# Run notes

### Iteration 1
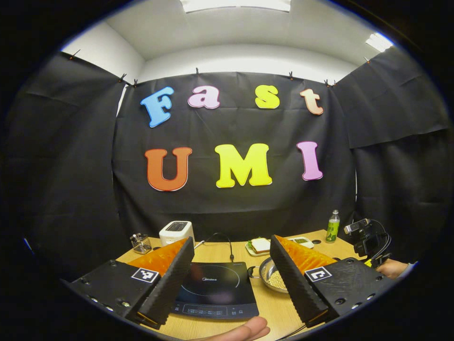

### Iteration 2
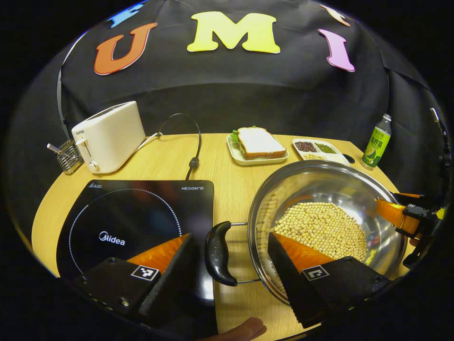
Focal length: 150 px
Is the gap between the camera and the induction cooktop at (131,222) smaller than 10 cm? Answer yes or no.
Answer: no
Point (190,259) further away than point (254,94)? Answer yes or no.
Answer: no
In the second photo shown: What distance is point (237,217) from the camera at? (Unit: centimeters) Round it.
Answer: 22 cm
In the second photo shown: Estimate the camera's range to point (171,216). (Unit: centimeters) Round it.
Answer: 18 cm
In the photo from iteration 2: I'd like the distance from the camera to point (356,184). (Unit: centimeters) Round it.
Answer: 19 cm
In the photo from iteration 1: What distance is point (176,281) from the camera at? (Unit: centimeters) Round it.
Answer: 8 cm
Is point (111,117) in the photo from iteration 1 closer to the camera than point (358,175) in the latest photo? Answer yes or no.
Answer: no
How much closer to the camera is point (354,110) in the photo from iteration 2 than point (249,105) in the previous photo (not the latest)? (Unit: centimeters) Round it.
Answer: 56 cm
